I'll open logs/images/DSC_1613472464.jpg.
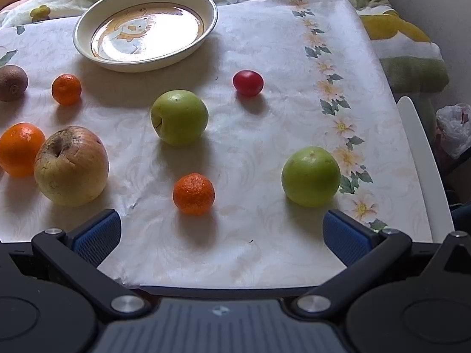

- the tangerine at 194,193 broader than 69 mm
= No
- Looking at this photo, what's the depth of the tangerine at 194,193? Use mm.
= 258
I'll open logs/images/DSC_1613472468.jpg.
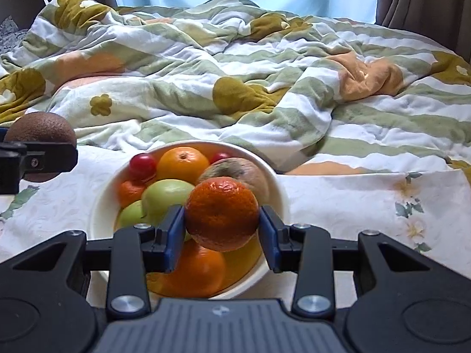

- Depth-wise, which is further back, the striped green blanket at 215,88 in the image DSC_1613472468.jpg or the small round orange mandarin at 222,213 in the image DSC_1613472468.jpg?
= striped green blanket
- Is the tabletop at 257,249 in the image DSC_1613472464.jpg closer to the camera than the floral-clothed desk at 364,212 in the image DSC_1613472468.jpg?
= Yes
